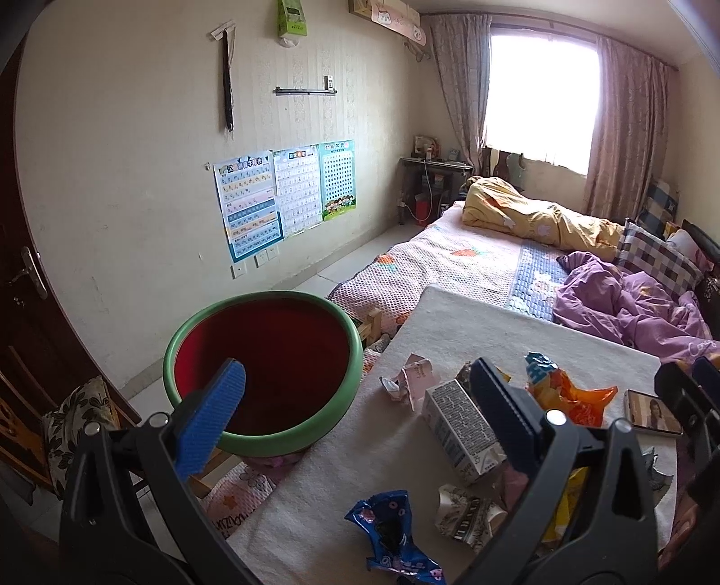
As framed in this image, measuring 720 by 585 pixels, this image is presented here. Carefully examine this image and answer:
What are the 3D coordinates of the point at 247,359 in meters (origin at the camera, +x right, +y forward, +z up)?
(-0.176, 0.406, -0.123)

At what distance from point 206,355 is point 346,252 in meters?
2.015

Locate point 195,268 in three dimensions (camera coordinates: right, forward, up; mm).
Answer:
(-854, 1278, 75)

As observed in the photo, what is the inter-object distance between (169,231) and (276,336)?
1.093m

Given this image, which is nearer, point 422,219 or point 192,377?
point 192,377

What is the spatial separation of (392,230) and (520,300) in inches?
73.51

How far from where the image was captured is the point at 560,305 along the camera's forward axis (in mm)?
883

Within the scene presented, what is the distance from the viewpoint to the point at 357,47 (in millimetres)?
1572

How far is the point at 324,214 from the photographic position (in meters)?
1.971

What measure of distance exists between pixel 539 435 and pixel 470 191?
73.81 inches

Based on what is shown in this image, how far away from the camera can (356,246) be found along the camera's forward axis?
2414 mm

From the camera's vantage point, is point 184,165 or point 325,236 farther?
point 325,236

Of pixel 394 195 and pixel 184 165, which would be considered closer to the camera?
pixel 184 165

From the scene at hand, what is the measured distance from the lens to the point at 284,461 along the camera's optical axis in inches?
9.98

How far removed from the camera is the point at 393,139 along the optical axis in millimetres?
2364

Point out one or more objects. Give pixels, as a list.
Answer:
- window [542,95]

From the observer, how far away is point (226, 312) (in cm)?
36.6

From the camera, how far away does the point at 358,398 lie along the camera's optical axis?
307 millimetres
